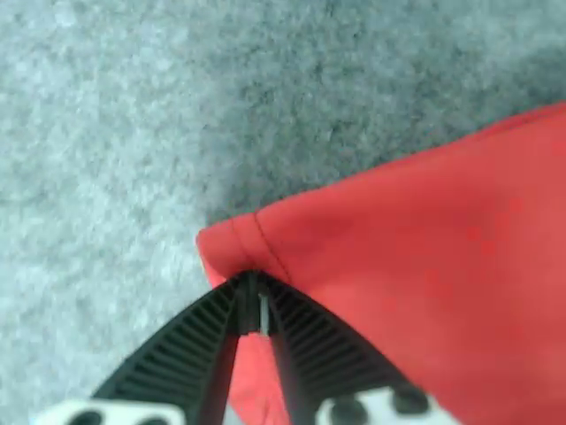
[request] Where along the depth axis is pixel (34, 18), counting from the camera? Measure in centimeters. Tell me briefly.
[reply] Roughly 12.1 cm.
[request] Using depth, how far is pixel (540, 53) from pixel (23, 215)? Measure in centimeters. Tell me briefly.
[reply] It's about 17.5 cm.
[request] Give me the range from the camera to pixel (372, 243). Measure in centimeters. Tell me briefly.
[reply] About 12.6 cm.
